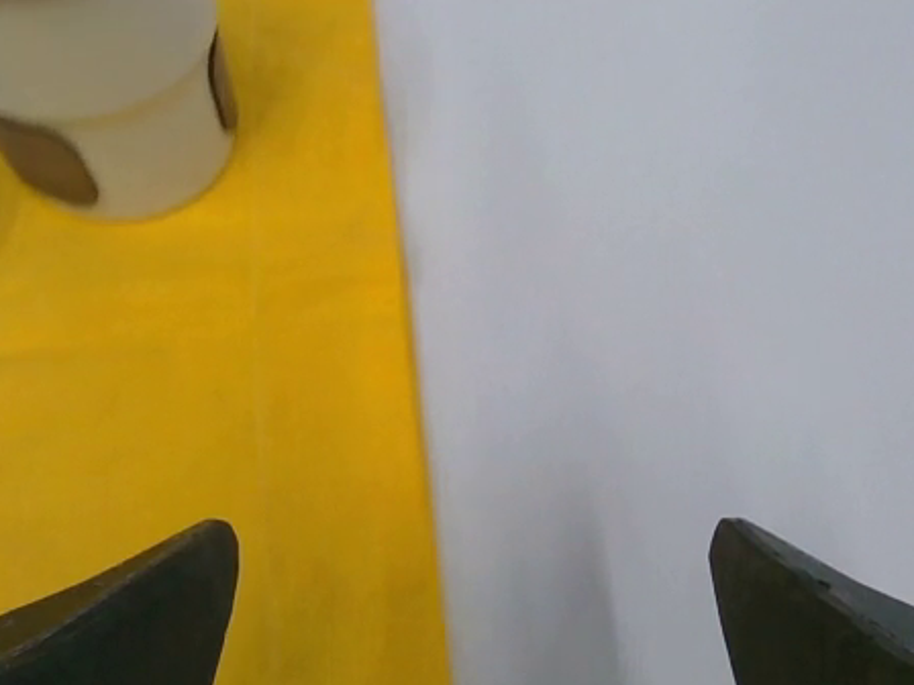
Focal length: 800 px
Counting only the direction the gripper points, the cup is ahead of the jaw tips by 99 mm.
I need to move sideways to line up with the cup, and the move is 88 mm left.
